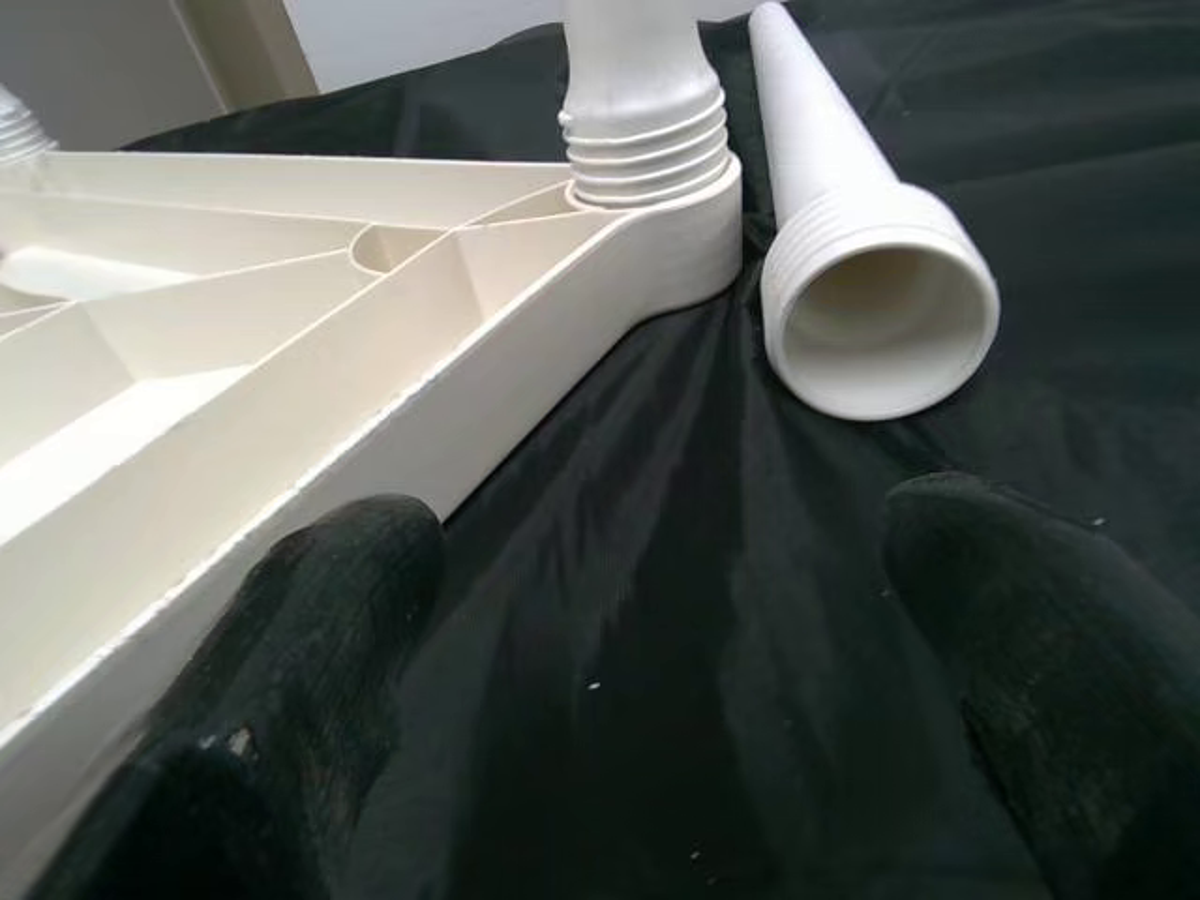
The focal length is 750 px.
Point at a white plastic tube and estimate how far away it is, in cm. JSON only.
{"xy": [644, 111], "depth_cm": 21.2}
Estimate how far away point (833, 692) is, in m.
0.13
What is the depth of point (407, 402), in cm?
16.1
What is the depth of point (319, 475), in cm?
14.2
